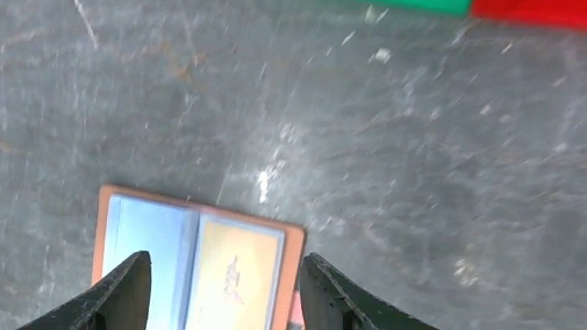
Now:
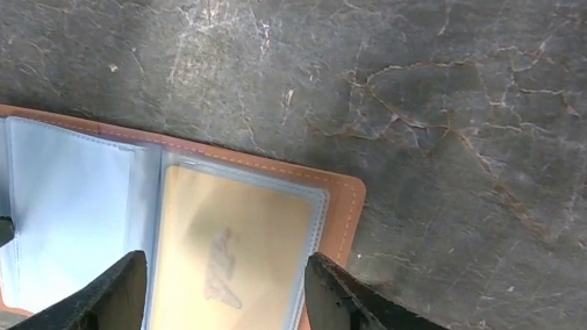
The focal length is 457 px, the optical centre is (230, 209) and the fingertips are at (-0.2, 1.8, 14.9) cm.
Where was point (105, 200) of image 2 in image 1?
[165, 241]
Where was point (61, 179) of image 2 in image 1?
[143, 230]
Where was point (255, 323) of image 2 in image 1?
[250, 315]
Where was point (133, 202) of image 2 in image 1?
[182, 243]
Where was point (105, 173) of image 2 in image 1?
[167, 226]
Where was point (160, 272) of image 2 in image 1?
[196, 284]
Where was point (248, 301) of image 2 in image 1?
[247, 300]
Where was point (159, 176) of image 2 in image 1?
[198, 226]
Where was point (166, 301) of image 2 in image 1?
[198, 304]
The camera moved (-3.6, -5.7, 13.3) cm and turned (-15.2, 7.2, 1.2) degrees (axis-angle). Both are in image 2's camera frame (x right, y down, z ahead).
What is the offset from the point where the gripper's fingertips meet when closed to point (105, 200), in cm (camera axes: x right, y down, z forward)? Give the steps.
Match in image 1: (165, 241)
Lens distortion: small
With the camera's turn undone = (165, 241) rotated by (15.2, -7.2, -1.2) degrees = (102, 120)
Parallax in y = 120 - 200 = -80 px
Pixels from centre = 120 - 209 = -89 px
Depth = (focal length · move down - pixels from centre · move ahead) / parallax = (457 · (-5.7) - (-89) · 13.3) / (-80) = (-2604.9 - (-1183.7)) / (-80) = -1421.2 / (-80) = 17.8 cm
Right of the camera = (x - centre x) · depth / focal length = (105 - 230) · 17.8 / 457 = -4.9 cm
Down from the camera = (y - centre y) · depth / focal length = (200 - 209) · 17.8 / 457 = -0.4 cm
Offset = (right, down, depth) - fingertips = (-4.9, -0.4, 17.8) - (-0.2, 1.8, 14.9) = (-4.7, -2.2, 2.9) cm
Would the fingertips close on that exact spot? no
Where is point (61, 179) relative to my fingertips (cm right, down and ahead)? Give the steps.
Match in image 1: (143, 230)
Lens distortion: small
With the camera's turn undone = (143, 230) rotated by (15.2, -7.2, -1.2) degrees = (78, 108)
Parallax in y = 108 - 179 = -71 px
Pixels from centre = 108 - 209 = -101 px
Depth = (focal length · move down - pixels from centre · move ahead) / parallax = (457 · (-5.7) - (-101) · 13.3) / (-71) = (-2604.9 - (-1343.3)) / (-71) = -1261.6 / (-71) = 17.8 cm
Right of the camera = (x - centre x) · depth / focal length = (61 - 230) · 17.8 / 457 = -6.6 cm
Down from the camera = (y - centre y) · depth / focal length = (179 - 209) · 17.8 / 457 = -1.2 cm
Offset = (right, down, depth) - fingertips = (-6.6, -1.2, 17.8) - (-0.2, 1.8, 14.9) = (-6.4, -3.0, 2.9) cm
Would the fingertips close on that exact spot? no
